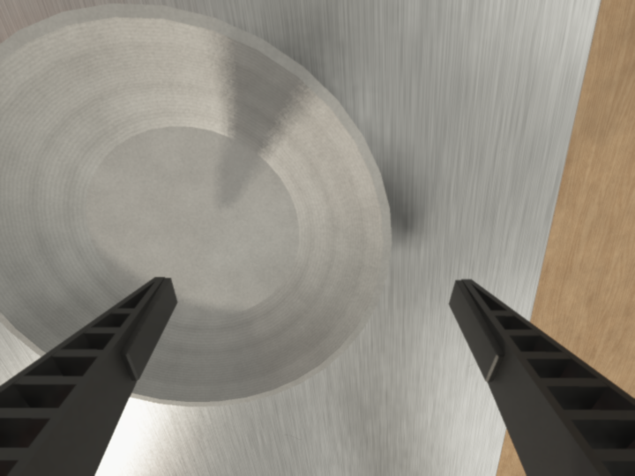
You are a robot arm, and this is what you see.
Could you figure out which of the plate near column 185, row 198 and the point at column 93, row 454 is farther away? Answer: plate near column 185, row 198
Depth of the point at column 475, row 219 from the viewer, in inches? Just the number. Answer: 6
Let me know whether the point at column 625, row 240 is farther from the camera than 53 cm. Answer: Yes
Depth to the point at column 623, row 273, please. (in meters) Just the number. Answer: 0.99
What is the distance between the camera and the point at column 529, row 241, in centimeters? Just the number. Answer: 15
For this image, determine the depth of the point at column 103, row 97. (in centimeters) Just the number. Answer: 11
